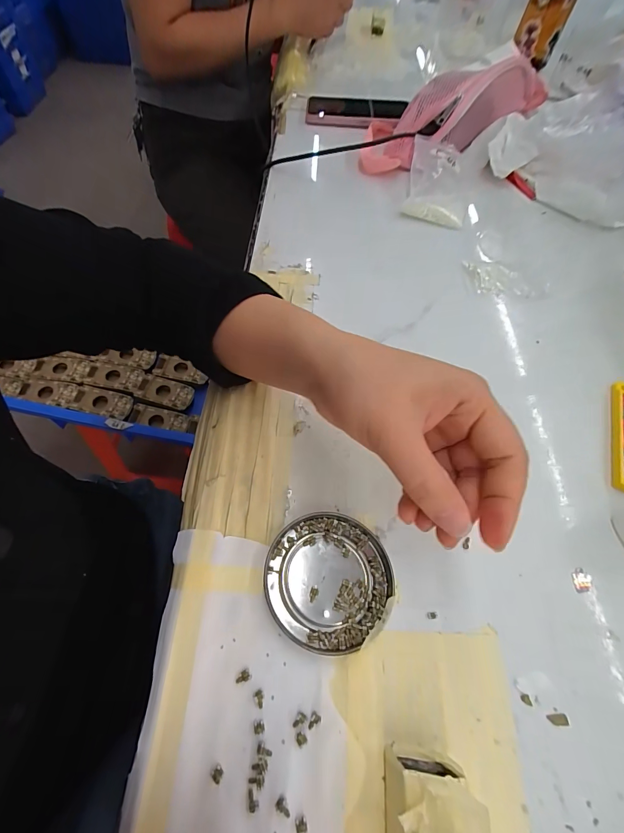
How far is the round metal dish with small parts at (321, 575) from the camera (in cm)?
22.9
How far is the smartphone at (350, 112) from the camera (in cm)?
55.4
